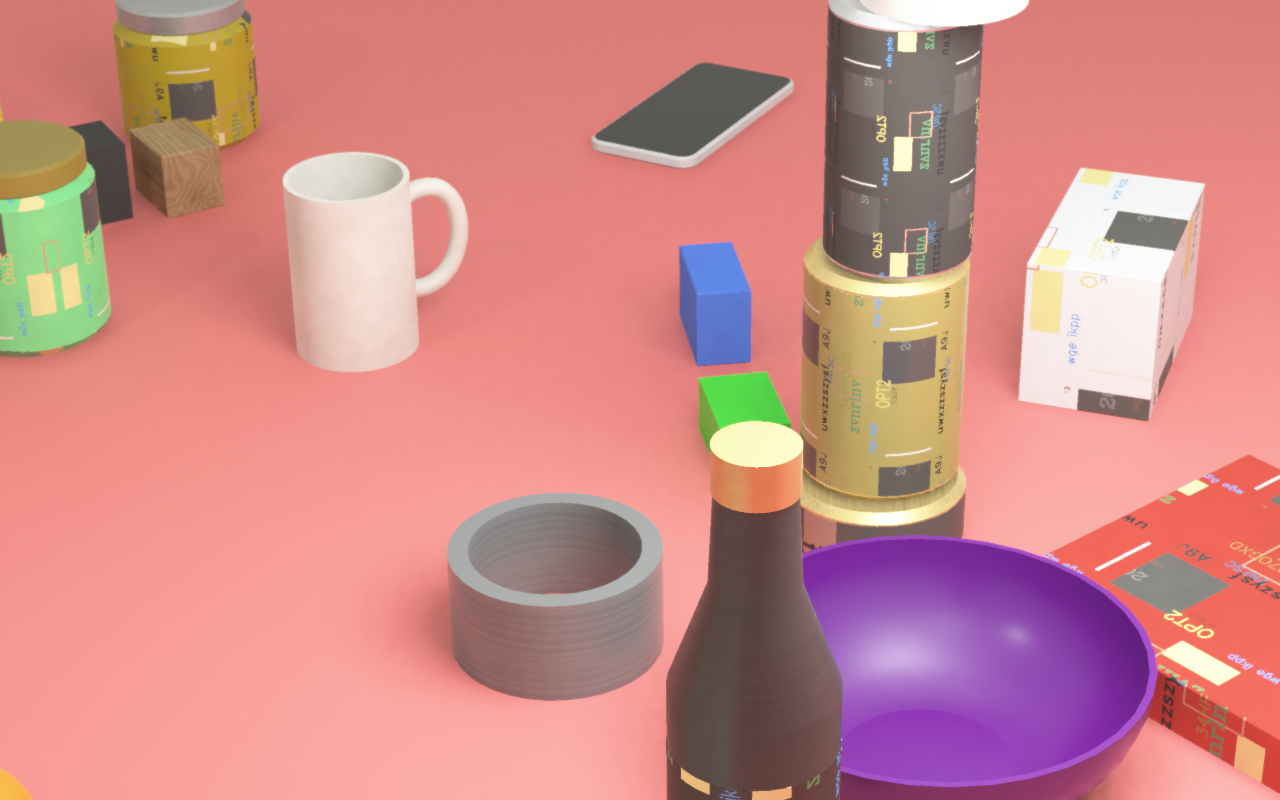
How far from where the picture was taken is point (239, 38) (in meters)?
1.626

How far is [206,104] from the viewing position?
1626mm

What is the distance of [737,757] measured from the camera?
2.842ft

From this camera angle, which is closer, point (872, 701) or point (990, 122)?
point (872, 701)

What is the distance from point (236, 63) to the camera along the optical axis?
162.9 cm

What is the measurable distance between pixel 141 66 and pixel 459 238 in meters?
0.313

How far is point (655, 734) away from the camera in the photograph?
109.6 cm

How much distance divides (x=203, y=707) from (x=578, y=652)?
16.3cm

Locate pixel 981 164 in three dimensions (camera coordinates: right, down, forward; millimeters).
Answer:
(211, -146, 1617)

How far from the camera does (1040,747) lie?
1.075m

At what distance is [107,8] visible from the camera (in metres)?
1.883

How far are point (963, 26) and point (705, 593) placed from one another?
1.087 ft

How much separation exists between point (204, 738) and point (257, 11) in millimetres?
887

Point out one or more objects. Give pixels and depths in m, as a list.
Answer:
- bowl [976,670]: 1.113 m
- phone [692,115]: 1.670 m

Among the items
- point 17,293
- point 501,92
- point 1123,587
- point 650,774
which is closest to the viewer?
point 650,774

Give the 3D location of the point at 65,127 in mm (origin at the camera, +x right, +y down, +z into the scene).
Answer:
(-309, -147, 1407)

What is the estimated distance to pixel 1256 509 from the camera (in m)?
1.199

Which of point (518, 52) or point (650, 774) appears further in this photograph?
point (518, 52)
